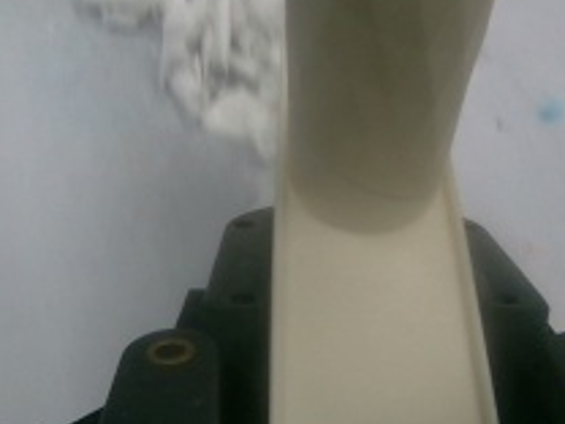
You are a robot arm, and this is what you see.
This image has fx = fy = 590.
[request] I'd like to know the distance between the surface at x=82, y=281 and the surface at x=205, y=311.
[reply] 9.6 centimeters or so.
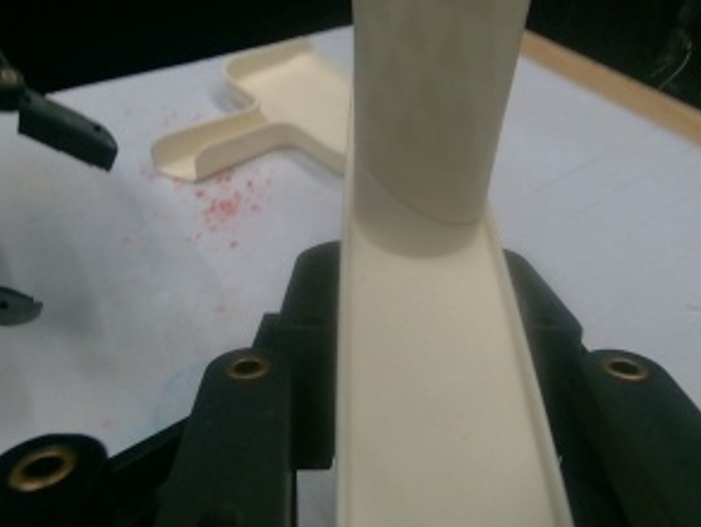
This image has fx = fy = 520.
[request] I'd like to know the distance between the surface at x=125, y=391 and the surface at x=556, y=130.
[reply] 34.0 centimeters or so.
